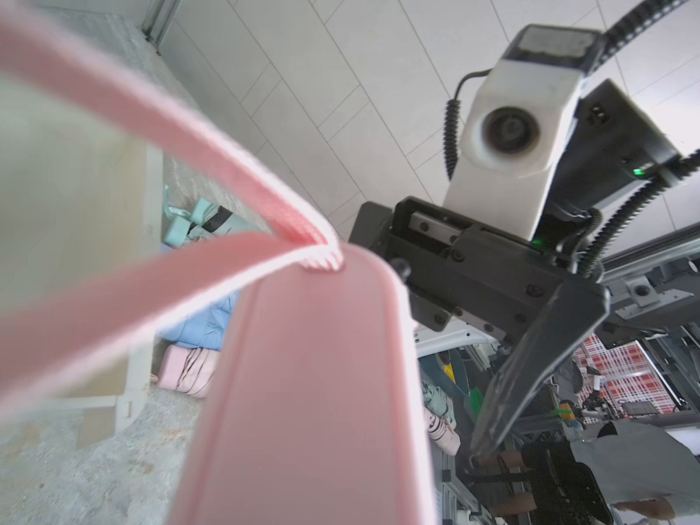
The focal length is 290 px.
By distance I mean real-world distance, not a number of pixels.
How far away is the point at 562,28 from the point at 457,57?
0.538 m

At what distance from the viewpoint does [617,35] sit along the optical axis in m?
0.141

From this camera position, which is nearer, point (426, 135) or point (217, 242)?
point (217, 242)

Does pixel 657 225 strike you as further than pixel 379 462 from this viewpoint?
Yes

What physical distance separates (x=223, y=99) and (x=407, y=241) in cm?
71.1

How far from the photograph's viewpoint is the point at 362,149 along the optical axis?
0.706 metres

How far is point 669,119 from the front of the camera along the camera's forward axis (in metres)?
0.559

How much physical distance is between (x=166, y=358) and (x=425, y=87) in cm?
65.3

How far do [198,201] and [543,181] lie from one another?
52.1cm

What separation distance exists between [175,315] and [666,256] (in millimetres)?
905

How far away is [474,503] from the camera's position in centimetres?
85.0

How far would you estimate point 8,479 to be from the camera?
0.248m

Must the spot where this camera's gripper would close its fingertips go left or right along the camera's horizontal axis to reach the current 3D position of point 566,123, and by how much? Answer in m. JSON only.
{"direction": "right", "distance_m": 0.098}

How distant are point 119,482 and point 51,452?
0.074 metres

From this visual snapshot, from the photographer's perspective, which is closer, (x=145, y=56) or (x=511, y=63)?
(x=511, y=63)

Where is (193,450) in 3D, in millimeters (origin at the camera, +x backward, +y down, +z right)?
(-58, 37, -33)

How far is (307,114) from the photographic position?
2.275ft

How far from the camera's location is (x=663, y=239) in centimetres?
64.9

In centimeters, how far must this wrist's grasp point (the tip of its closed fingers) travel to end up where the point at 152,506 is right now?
38.3

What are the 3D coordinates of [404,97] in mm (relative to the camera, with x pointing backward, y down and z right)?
(-638, -323, 112)

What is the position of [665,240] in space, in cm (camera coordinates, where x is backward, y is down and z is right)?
(-64.6, -4.1, 66.0)

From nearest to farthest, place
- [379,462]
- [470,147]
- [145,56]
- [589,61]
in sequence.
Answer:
[379,462], [589,61], [470,147], [145,56]

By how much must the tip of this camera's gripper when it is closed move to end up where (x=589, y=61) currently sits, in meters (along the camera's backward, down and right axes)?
(-0.031, -0.129, 0.098)

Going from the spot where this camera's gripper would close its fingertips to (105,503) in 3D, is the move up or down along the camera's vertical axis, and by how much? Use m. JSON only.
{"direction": "down", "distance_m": 0.186}

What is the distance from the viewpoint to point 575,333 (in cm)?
13.6

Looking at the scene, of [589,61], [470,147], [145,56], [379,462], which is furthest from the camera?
[145,56]

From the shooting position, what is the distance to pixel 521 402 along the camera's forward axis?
0.129 metres
